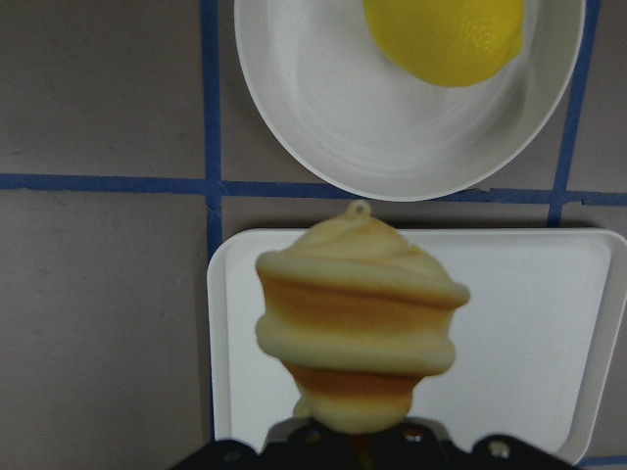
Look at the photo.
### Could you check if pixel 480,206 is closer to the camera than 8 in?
No.

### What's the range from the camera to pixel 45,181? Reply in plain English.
The distance from the camera to pixel 45,181 is 28.2 cm.

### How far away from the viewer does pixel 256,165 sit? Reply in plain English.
Pixel 256,165 sits 29.3 cm from the camera.

